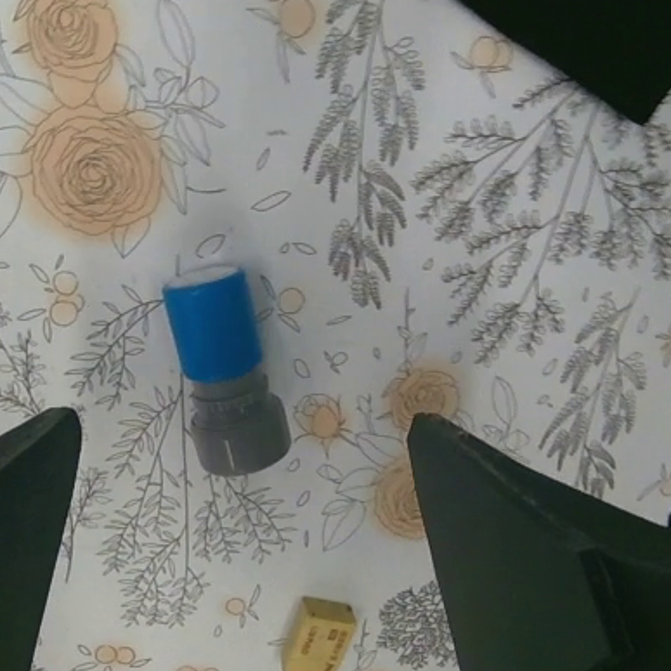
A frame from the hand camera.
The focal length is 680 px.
How far does the hand need to go straight ahead to be even with the blue cap (centimeters)? No need to be exact. around 6 cm
Which way is the blue cap from the gripper, left or right? left
